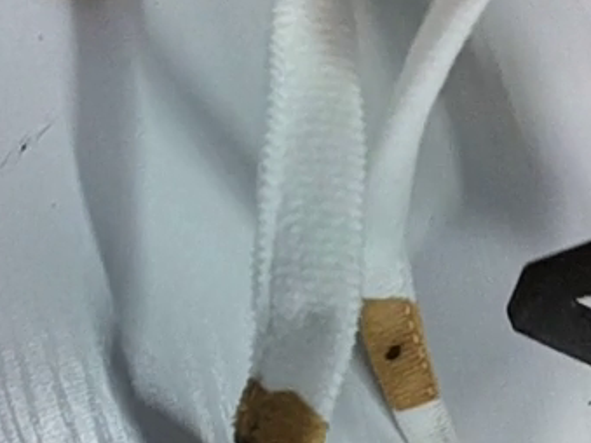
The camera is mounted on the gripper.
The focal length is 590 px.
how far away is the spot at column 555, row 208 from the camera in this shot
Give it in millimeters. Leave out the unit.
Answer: 187
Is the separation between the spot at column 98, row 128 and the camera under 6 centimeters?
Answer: No.
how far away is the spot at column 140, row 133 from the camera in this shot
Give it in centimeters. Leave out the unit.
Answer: 10.1
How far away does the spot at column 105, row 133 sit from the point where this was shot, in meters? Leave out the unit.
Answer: 0.097
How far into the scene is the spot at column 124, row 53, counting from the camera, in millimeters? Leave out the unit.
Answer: 101
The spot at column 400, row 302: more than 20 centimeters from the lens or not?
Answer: No.
